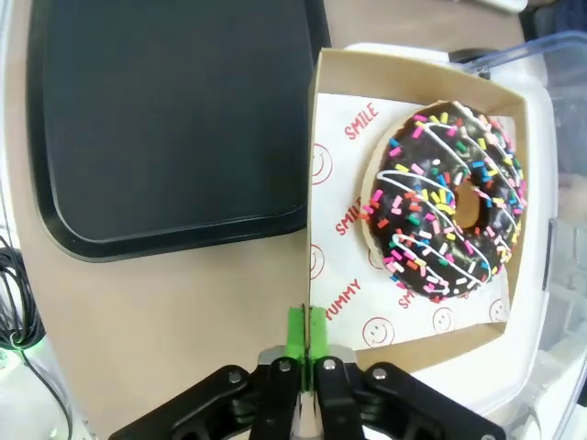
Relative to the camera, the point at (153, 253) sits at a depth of 25 cm.
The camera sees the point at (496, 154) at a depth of 12 cm.
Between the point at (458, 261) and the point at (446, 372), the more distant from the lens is the point at (446, 372).
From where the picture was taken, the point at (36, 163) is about 22 cm away.
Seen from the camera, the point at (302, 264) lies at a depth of 29 cm.
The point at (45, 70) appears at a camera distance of 21 cm.
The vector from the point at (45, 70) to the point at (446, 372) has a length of 53 cm.
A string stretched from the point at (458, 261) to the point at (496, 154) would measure 5 cm.
